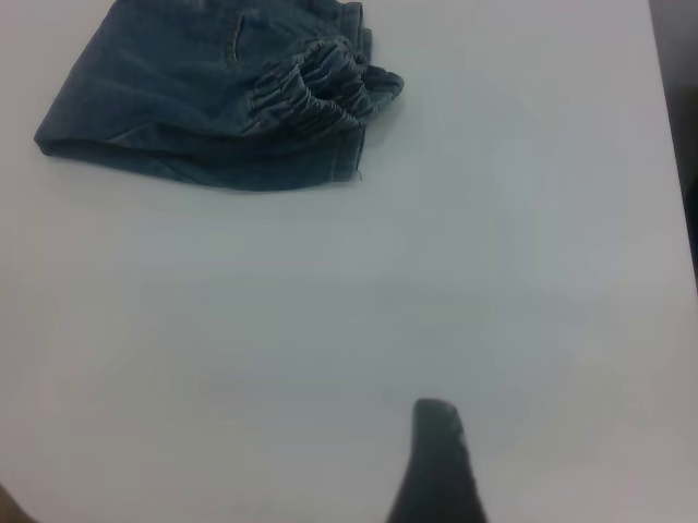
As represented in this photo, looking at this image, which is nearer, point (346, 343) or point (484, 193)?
point (346, 343)

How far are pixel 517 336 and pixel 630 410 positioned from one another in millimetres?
83

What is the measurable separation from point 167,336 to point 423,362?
0.17m

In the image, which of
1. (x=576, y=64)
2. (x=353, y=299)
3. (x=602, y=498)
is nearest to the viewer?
(x=602, y=498)

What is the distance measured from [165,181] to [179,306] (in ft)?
0.38

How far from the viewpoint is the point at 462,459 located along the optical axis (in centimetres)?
41.1

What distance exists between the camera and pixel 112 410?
0.43m

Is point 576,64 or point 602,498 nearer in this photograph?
point 602,498

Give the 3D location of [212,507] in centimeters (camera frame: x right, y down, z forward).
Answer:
(-7.8, 14.2, 39.5)

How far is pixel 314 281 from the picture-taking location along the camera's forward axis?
18.84 inches

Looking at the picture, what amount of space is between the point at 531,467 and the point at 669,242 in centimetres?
21.1

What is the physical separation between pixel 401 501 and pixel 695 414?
0.20 m

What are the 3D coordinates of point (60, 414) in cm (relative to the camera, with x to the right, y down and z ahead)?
(-18.0, 9.4, 42.7)

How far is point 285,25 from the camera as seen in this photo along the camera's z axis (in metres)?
0.60

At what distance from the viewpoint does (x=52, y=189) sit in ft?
1.73

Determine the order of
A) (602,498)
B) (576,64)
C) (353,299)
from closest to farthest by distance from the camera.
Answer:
(602,498), (353,299), (576,64)

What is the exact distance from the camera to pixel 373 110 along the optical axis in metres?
0.52

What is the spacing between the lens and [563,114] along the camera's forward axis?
57.1cm

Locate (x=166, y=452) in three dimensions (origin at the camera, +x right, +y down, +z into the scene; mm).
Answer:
(-109, 115, 412)

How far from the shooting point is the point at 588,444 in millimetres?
417

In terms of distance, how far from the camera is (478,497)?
399mm

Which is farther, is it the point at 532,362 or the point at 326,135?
the point at 326,135

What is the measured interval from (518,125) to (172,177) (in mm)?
289
